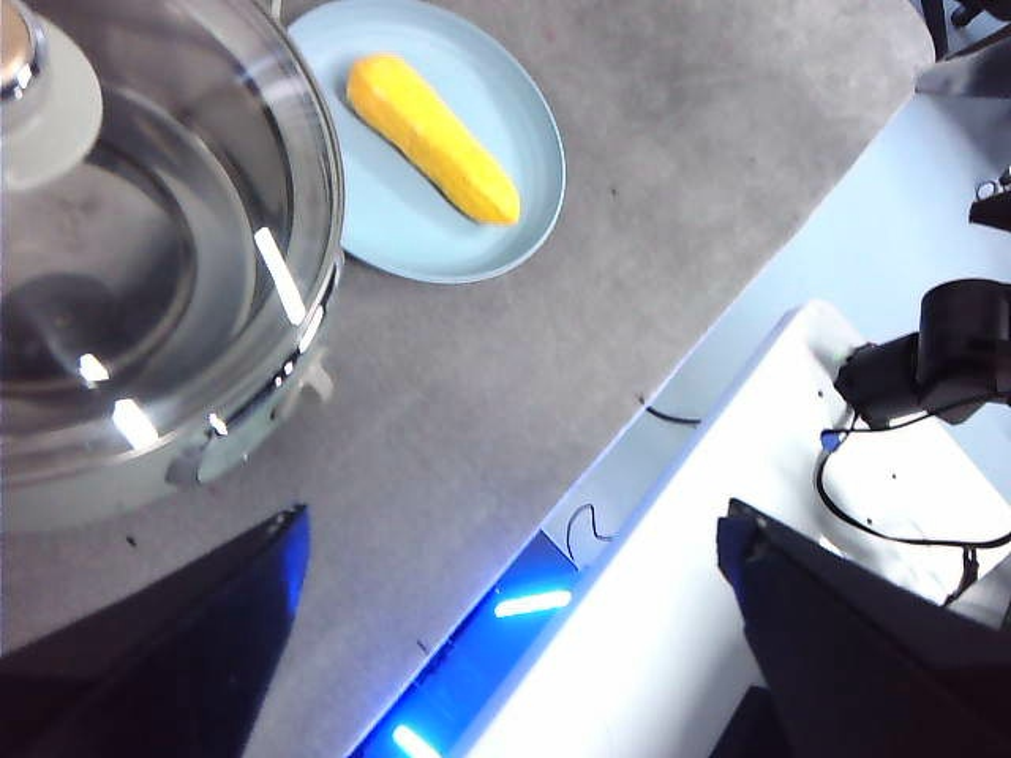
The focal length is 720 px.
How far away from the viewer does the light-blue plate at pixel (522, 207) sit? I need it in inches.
Approximately 19.1 inches.
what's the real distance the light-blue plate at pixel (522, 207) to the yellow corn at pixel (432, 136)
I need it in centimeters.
Approximately 7.9 centimeters.
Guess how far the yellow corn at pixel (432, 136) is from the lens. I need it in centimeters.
Approximately 43.9 centimeters.
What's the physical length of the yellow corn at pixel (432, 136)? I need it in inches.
Approximately 5.3 inches.
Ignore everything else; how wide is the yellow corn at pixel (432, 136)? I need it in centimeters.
Approximately 3.9 centimeters.
